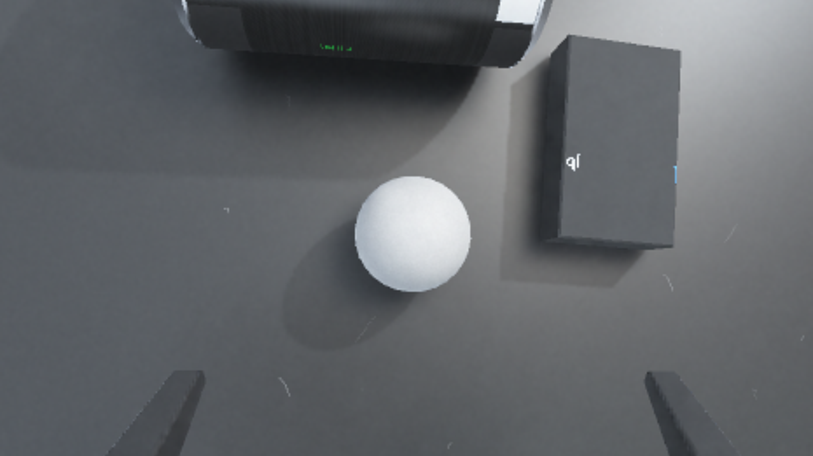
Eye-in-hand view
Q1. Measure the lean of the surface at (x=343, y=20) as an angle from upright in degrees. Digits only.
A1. 22

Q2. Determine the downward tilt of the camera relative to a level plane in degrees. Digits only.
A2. 82

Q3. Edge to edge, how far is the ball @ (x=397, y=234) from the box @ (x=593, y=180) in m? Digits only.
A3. 0.032

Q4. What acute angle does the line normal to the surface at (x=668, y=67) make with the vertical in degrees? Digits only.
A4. 0

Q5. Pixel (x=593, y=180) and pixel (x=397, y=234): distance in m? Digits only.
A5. 0.078

